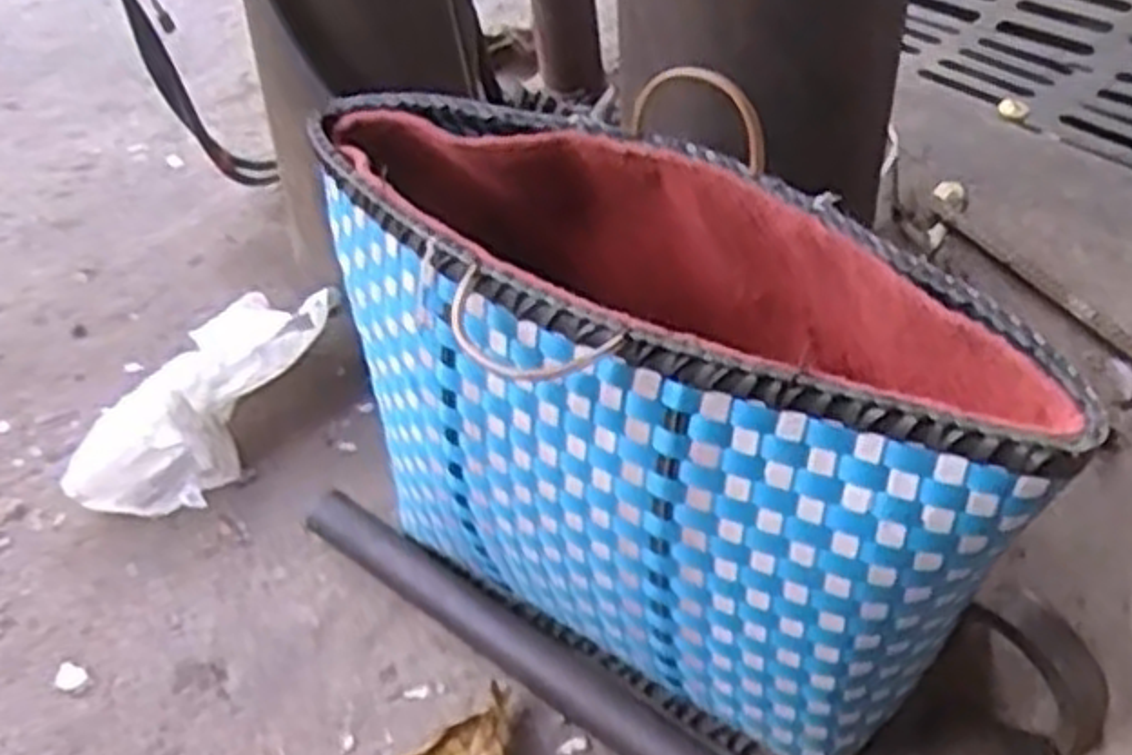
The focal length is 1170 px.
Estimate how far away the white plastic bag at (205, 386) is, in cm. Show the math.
Opposite edges: (88, 510), (337, 291)
Real size ≈ 32.7 cm
Apparent size = sqrt((337 - 88)^2 + (510 - 291)^2) = 332 px
Distance from the camera = focal length * real size / apparent size = 1170 * 32.7 / 332 = 115.2 cm
